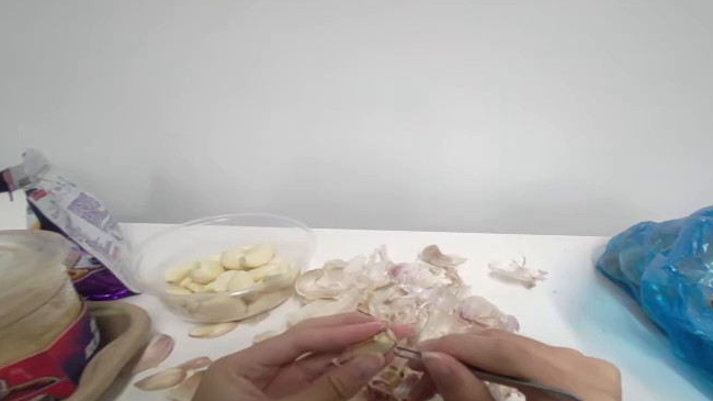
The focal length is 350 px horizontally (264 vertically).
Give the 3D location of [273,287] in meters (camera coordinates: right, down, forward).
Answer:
(-0.062, 0.092, 0.302)

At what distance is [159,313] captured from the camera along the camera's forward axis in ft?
1.10

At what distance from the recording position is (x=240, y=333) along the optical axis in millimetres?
309

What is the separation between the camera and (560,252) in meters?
0.41

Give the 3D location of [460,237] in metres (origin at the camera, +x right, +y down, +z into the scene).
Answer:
(0.142, 0.068, 0.455)

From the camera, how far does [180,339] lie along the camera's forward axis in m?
0.31

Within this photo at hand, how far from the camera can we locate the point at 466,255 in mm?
402

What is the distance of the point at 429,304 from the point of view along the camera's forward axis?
0.998 ft

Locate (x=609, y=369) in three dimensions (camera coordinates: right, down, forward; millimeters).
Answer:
(105, 94, 129)

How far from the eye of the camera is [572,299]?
1.086 feet

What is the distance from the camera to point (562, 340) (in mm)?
284

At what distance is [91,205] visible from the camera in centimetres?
37.2

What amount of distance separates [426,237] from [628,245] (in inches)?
9.34
